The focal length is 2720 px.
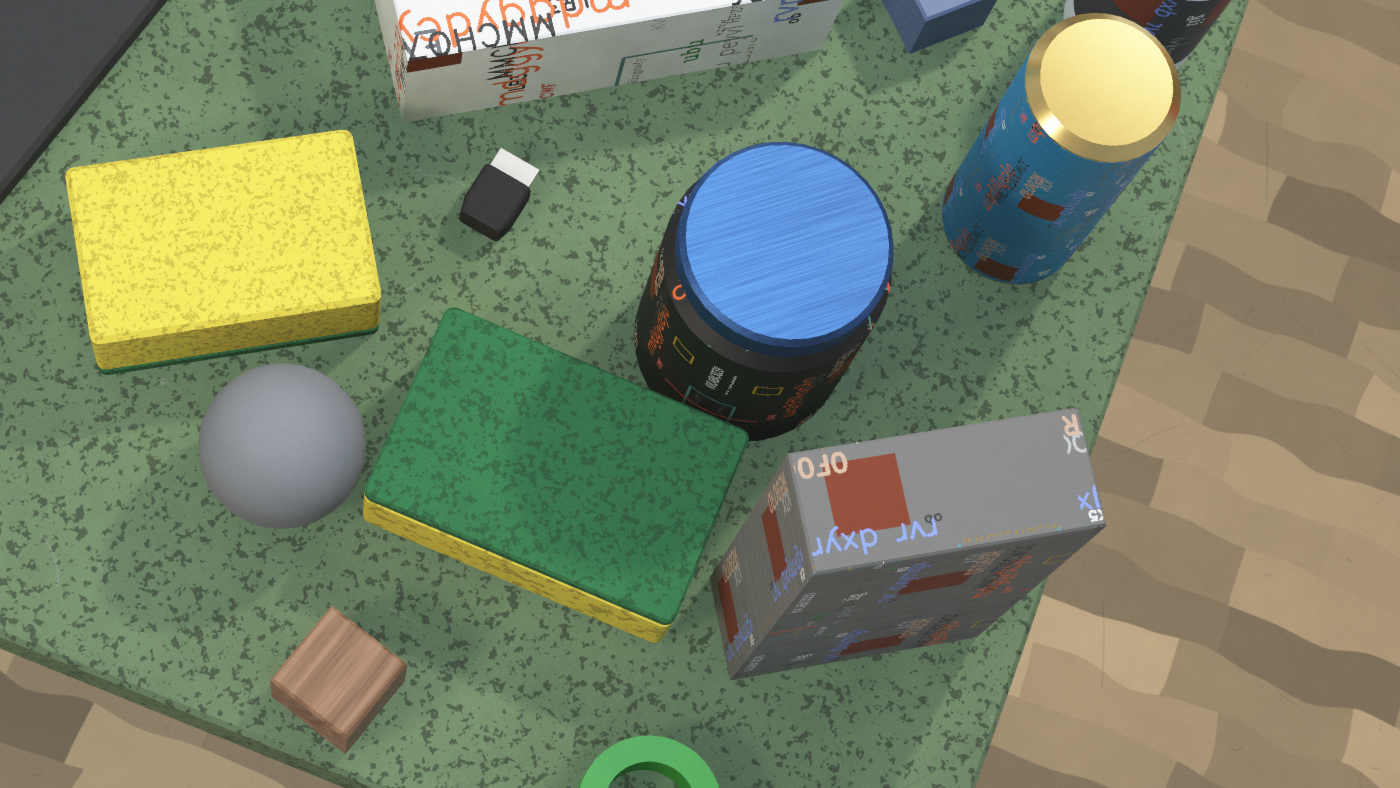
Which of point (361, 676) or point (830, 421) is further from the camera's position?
point (830, 421)

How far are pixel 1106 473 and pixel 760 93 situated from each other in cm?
83.1

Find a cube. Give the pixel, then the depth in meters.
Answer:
[338,679], 0.907 meters

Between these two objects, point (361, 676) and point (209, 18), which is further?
point (209, 18)

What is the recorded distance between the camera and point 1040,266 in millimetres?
993

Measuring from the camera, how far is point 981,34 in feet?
3.422

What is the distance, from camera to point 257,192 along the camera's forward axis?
3.097 feet

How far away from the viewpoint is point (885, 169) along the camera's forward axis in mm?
1022

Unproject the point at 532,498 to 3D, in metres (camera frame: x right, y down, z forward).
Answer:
(-0.057, 0.036, 0.928)

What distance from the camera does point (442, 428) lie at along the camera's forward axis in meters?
0.931

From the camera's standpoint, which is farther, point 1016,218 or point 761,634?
point 1016,218

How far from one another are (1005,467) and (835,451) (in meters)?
0.052

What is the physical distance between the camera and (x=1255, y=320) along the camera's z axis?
1846 mm

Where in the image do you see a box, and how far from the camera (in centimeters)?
(903, 541), 80.3 centimeters

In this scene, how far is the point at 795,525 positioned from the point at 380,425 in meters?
0.213

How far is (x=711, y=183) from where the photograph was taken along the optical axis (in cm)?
89.0

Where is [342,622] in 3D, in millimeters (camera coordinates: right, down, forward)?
(-120, 77, 913)

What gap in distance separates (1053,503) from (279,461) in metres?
0.262

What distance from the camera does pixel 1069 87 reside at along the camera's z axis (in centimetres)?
89.3
